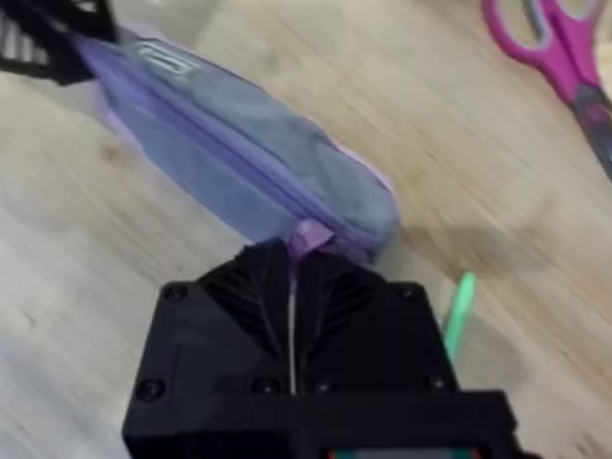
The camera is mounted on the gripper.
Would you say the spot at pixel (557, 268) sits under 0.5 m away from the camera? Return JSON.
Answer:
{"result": true}
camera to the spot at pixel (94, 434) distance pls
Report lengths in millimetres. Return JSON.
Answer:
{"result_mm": 322}
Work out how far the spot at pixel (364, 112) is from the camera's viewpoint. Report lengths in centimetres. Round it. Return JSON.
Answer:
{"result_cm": 32}
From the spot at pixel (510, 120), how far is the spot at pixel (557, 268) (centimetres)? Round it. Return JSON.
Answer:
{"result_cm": 10}
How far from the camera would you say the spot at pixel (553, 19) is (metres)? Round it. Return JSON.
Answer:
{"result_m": 0.31}
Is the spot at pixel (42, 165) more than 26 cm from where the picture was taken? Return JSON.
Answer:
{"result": true}
